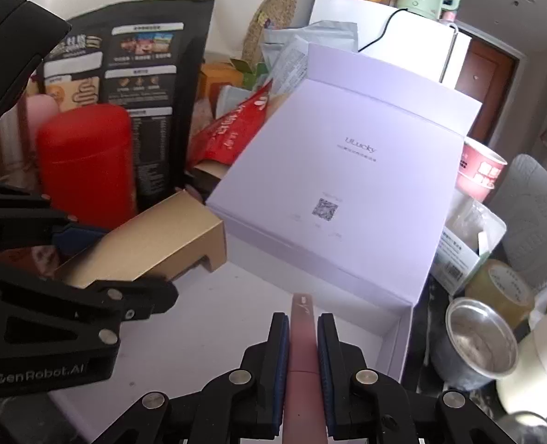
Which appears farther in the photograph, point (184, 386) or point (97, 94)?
point (97, 94)

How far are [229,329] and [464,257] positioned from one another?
0.285 meters

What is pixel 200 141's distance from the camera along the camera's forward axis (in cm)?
34.6

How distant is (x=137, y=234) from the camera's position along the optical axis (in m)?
0.152

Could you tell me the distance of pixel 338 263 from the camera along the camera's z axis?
0.783ft

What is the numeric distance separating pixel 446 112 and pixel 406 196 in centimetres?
13.2

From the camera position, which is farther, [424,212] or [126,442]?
[424,212]

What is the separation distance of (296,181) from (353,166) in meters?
0.061

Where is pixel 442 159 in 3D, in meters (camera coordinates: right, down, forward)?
(0.183, -0.073, 0.270)

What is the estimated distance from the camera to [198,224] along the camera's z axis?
15.9cm

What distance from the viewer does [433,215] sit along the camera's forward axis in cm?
24.4

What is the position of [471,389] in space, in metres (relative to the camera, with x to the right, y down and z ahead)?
(0.184, 0.156, 0.186)

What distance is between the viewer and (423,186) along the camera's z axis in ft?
0.849

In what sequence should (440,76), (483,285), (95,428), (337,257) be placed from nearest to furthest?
(95,428)
(337,257)
(483,285)
(440,76)

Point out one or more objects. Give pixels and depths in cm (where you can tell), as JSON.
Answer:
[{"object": "tape roll", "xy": [501, 286]}, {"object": "metal cup", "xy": [480, 341], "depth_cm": 23.0}, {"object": "gold box", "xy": [147, 240], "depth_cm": 14.9}, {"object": "slim pink stick-shaped case", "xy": [302, 374], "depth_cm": 8.6}, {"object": "pink paper cup", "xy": [480, 171], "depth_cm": 30.7}]

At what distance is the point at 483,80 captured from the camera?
2480 millimetres

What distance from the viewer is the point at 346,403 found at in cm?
6.2

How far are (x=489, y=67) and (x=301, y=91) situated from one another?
3695 mm
